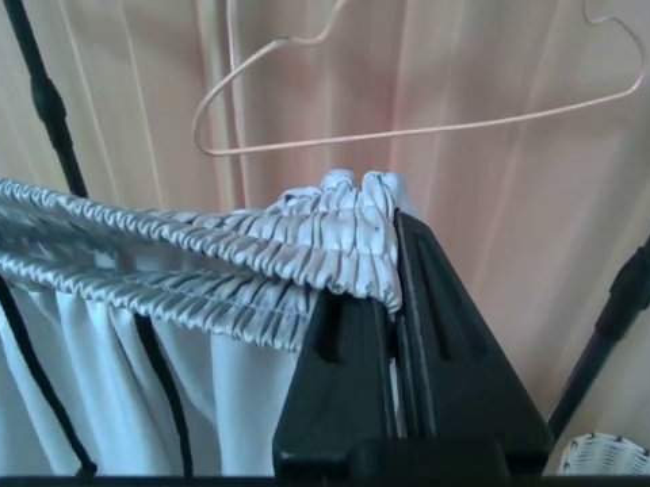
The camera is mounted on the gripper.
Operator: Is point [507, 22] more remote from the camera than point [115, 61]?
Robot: No.
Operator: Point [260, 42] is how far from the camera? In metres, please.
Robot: 0.692 meters.
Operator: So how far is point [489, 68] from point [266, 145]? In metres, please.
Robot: 0.390 meters.
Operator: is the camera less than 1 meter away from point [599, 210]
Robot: Yes.
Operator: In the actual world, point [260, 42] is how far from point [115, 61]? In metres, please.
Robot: 0.280 meters.
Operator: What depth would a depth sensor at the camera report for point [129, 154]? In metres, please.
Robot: 0.926 meters.
